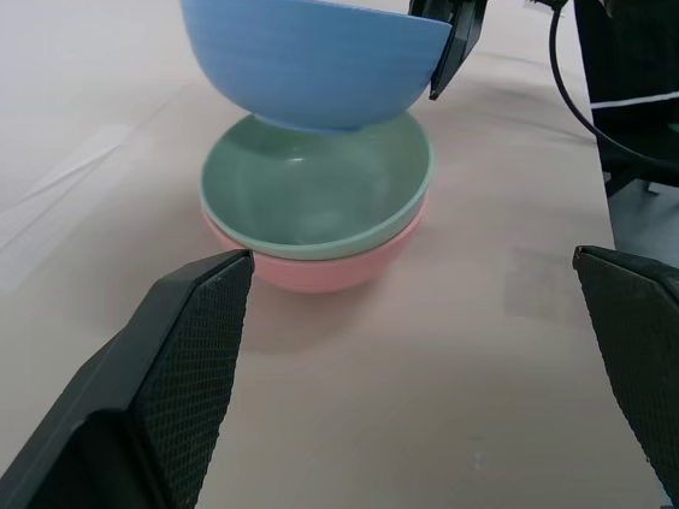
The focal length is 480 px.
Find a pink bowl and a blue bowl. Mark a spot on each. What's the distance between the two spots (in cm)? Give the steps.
Pink bowl: at (342, 273), depth ≈ 23.2 cm
Blue bowl: at (311, 64), depth ≈ 19.7 cm
Offset in the image plane ≈ 9.1 cm
Depth offset = 23.2 - 19.7 = 3.5 cm
Total distance = √(offset in the image plane² + depth offset²) = √(9.1² + 3.5²) = 9.7 cm
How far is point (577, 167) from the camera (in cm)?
38.4
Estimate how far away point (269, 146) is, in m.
0.312
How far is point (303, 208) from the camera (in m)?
0.322
